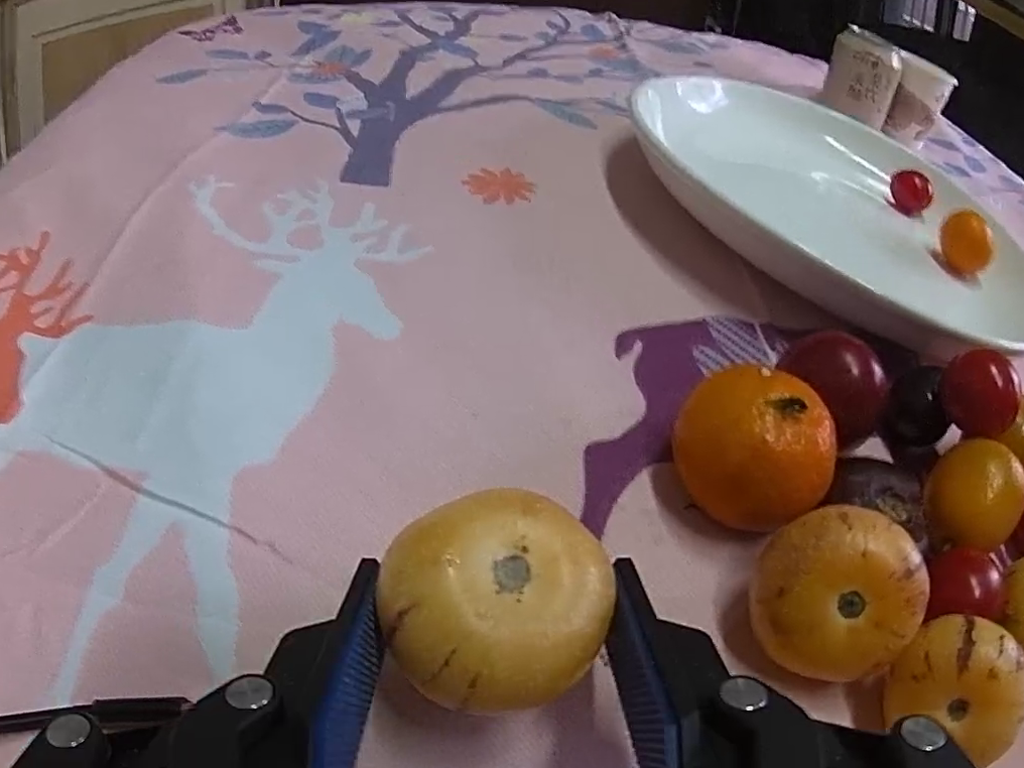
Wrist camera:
(1) How broad is the yellow fruit at (494, 599) in meters? No need to be exact.
Solution: 0.04
(2) Of the white oval plate and the cloth at (321, 276), which lies nearer to the camera?
Solution: cloth
